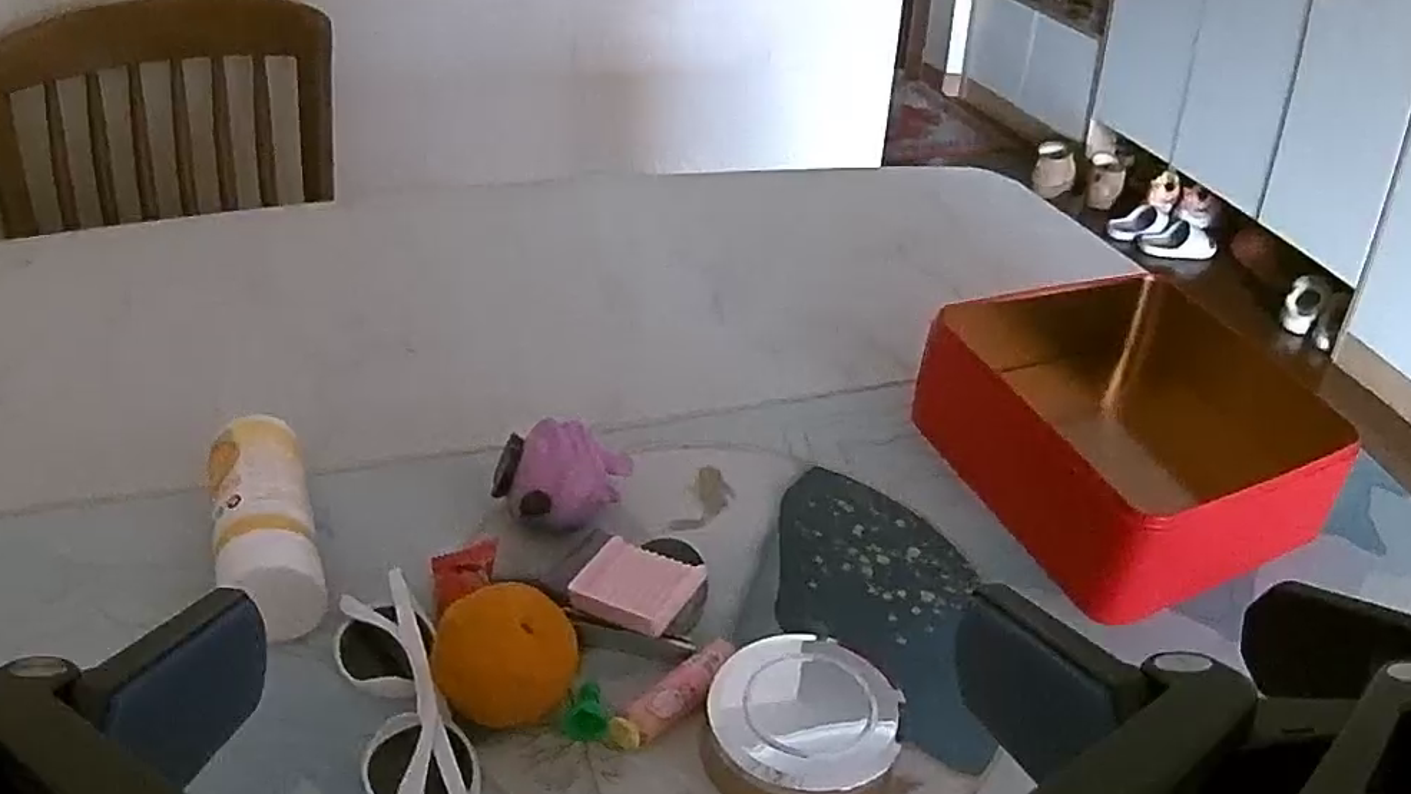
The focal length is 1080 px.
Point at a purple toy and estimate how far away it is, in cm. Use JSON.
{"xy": [563, 470], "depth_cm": 45.7}
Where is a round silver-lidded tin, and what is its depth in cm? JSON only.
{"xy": [804, 724], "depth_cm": 36.4}
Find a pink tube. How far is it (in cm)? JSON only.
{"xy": [675, 688], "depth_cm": 38.7}
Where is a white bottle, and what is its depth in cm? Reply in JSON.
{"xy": [262, 520], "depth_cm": 41.5}
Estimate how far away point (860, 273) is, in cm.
70.2
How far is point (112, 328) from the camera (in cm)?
60.7
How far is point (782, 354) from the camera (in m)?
0.615
